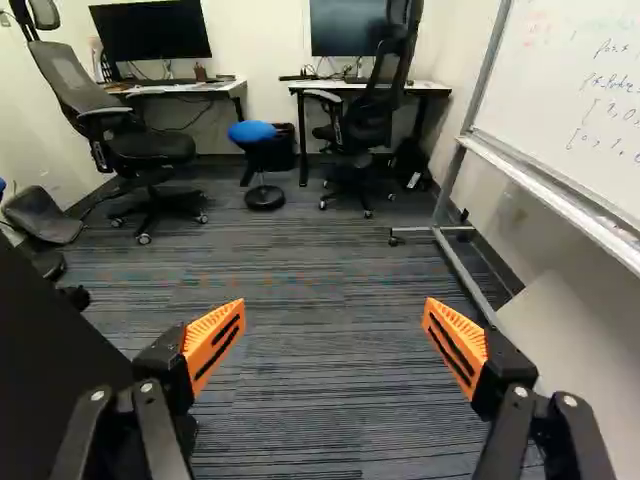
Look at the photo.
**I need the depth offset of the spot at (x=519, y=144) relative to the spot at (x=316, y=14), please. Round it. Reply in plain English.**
Estimated -0.8 meters.

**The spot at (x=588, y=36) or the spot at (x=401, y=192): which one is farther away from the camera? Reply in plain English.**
That's the spot at (x=401, y=192).

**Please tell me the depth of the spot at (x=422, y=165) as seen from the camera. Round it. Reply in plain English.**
2.1 meters.

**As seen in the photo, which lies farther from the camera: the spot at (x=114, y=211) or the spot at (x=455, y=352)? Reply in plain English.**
Looks like the spot at (x=114, y=211).

